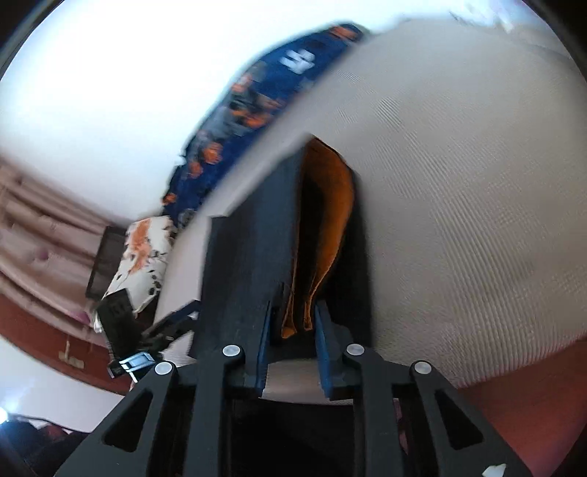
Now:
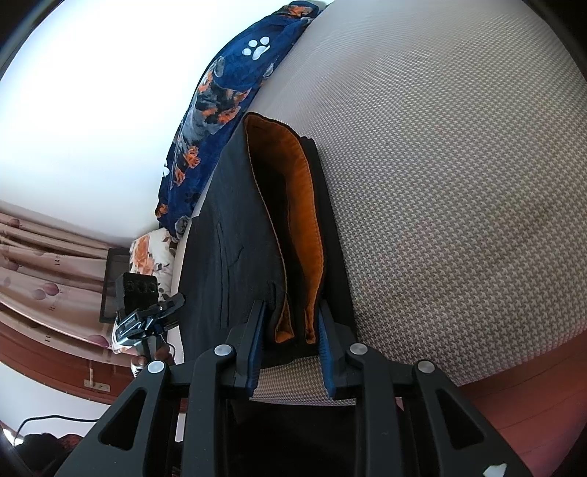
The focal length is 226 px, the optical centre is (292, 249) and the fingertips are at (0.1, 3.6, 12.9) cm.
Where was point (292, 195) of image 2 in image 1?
[329, 215]
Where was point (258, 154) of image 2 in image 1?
[308, 173]
